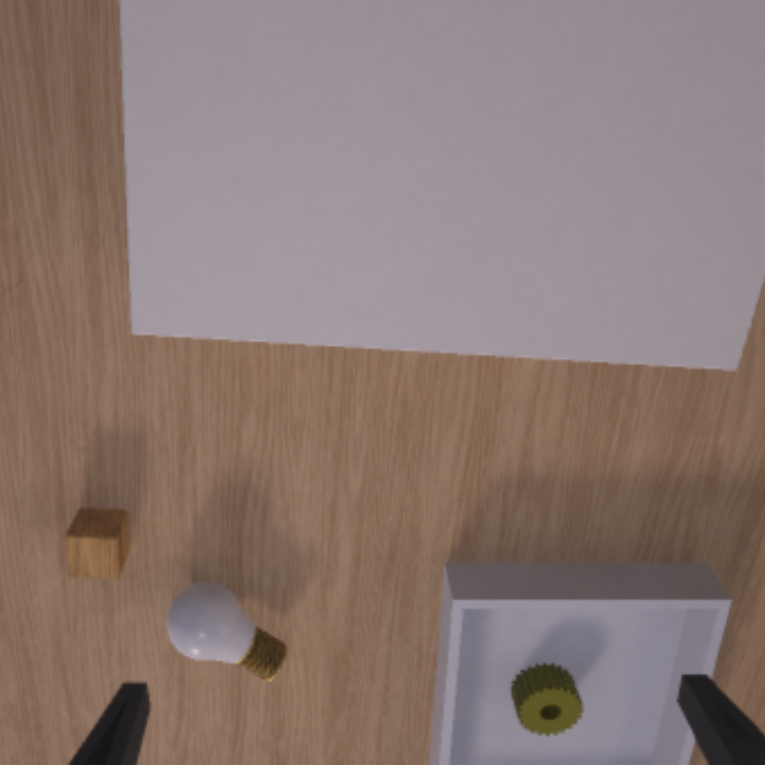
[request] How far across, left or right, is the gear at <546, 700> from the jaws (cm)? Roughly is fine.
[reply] 13 cm to the right
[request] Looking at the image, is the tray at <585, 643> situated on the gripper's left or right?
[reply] Right
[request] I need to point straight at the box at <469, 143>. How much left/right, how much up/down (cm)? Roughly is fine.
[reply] 4 cm to the right and 6 cm up
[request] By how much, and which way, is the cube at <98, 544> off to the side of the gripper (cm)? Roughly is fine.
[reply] 15 cm to the left
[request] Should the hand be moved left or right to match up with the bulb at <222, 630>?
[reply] Left
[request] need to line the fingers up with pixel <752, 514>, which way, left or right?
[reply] Right
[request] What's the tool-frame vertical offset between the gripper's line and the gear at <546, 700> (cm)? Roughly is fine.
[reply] 30 cm down
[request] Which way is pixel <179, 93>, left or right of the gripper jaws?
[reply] Left
